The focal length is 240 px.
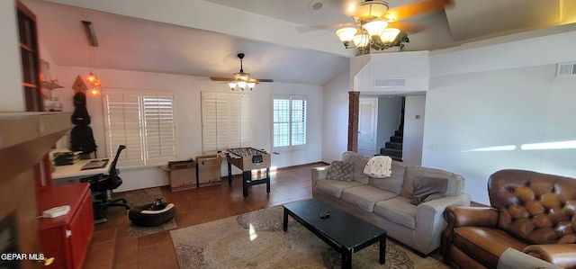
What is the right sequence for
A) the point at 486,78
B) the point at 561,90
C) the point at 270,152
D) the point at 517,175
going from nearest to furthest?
the point at 517,175
the point at 561,90
the point at 486,78
the point at 270,152

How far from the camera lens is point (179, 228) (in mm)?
3668

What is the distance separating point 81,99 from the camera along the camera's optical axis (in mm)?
4484

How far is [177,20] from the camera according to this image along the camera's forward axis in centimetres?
320

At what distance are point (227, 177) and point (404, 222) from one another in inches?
177

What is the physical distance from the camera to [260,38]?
3.86 m

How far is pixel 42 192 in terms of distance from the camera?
2734 millimetres

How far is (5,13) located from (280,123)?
581 cm

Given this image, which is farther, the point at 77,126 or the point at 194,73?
the point at 194,73

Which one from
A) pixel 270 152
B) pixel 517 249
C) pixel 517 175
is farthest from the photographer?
pixel 270 152

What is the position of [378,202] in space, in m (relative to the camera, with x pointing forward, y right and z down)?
(3.35, 1.29, 0.97)

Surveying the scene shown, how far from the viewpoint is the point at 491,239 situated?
7.75ft

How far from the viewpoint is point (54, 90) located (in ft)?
14.4

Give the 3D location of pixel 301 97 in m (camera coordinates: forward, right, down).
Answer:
(7.39, 0.41, -1.16)

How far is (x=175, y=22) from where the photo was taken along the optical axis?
320cm

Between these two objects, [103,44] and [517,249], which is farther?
[103,44]

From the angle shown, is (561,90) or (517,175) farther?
(561,90)

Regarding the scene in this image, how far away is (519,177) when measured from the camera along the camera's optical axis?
2.70 m

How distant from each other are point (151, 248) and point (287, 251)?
1.80 meters

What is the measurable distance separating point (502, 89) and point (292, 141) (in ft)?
16.3

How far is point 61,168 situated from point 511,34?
296 inches

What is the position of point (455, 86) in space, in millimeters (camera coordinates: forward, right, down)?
(4570, 3257, -926)

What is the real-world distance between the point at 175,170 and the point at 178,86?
6.37 feet
